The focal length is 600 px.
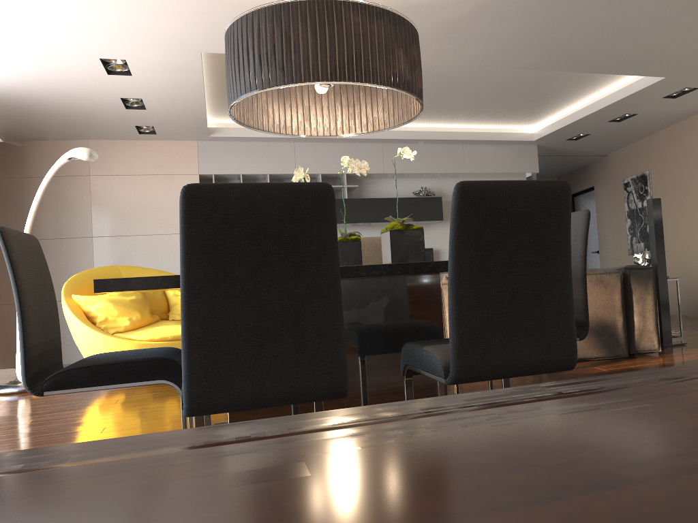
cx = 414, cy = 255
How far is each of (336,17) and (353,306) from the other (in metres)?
1.10

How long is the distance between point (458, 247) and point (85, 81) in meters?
4.57

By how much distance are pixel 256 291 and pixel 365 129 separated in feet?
4.92

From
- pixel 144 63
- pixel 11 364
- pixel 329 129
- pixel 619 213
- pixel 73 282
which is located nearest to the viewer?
pixel 329 129

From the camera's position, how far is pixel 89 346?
4607mm

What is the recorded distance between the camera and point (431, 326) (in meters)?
2.54

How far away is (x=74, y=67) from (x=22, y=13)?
0.95 metres

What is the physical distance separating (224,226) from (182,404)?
1.51 ft

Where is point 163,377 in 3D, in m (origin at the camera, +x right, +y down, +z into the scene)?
(-0.87, 0.42, 2.07)

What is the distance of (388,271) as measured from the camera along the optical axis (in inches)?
79.5

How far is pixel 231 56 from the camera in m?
2.27

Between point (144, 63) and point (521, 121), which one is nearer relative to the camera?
point (144, 63)

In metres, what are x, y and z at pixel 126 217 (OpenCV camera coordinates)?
(-3.29, -0.43, 6.84)

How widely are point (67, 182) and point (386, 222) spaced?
3696 mm

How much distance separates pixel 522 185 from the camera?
1689mm

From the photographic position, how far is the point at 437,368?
5.76ft

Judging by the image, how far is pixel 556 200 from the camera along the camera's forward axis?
5.66ft

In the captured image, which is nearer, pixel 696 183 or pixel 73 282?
pixel 73 282

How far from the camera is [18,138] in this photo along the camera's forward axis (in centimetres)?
655

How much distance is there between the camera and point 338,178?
794 centimetres

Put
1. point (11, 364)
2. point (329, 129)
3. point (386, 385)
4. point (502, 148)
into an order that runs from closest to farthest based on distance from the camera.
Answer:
point (386, 385) → point (329, 129) → point (11, 364) → point (502, 148)

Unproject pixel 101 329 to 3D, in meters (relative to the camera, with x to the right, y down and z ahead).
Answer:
(-2.49, 0.59, 4.78)

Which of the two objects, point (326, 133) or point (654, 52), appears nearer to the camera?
point (326, 133)
